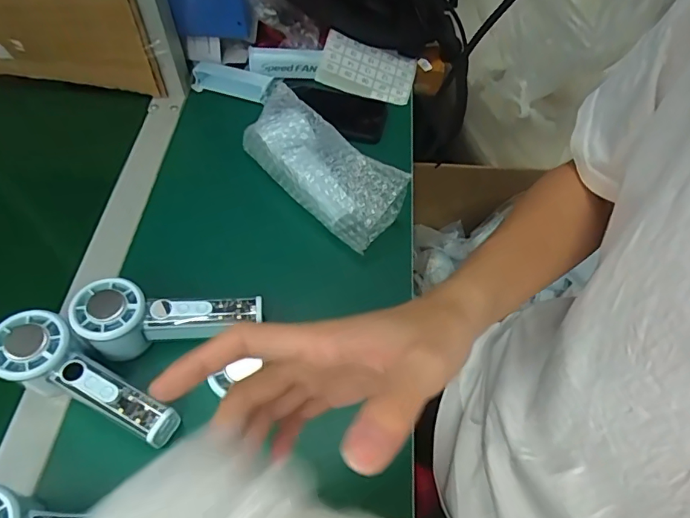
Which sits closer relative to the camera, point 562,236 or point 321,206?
point 562,236

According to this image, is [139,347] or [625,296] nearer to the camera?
[625,296]

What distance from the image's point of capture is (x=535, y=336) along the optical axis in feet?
1.47

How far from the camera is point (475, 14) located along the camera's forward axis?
854mm

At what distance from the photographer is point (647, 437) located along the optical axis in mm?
247

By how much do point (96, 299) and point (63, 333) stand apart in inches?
1.39

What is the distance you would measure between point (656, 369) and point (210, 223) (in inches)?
19.59

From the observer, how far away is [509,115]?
115.1cm

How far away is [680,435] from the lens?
22.7 centimetres

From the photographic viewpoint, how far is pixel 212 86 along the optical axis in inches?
25.17

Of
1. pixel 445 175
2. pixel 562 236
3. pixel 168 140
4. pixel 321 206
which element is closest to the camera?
pixel 562 236

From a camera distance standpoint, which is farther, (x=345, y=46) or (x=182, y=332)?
(x=345, y=46)

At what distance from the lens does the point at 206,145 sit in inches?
23.98

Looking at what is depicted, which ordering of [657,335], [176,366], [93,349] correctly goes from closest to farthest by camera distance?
[176,366] → [657,335] → [93,349]

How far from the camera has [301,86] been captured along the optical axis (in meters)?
0.66

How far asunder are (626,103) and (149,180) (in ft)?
1.62

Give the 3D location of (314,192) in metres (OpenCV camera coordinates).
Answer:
(-0.031, -0.068, 0.498)

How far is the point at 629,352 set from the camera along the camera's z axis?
262 millimetres

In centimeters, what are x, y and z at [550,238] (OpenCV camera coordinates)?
(15.3, -1.5, 34.7)

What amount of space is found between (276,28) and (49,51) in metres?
0.27

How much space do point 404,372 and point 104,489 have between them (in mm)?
334

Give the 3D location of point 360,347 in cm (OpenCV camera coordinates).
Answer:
(0.7, 4.2, 22.4)

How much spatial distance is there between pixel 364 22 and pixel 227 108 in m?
0.21
